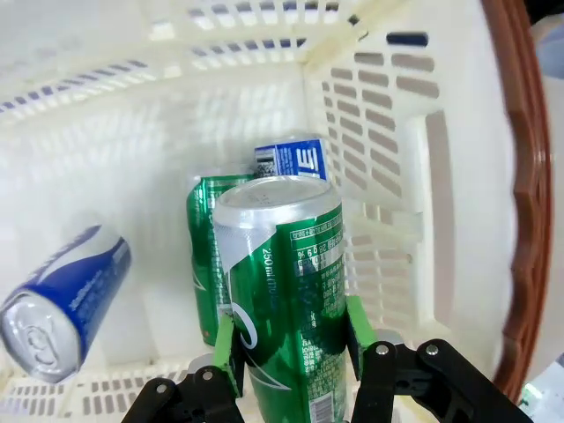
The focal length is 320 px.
What depth does the camera see the point at (507,204) at? A rough figure will do. -> approx. 93 mm
Now determine: the point at (204,234) or the green can at (284,300), which is farther from the camera? -> the point at (204,234)
What depth would a depth sensor at the camera report for the point at (430,111)? A rough figure will do. -> approx. 123 mm
How far off is the point at (361,226) from whoever took this picture? A rough figure will do. -> approx. 208 mm
I'm wondering how far the green can at (284,300) is from the point at (361,226). A rough figure will do. -> approx. 115 mm
Which one is deeper in the image, the point at (407,266) or the point at (134,333)? -> the point at (134,333)
Estimate the camera's range to the point at (56,322). A rough figure will do. -> approx. 111 mm
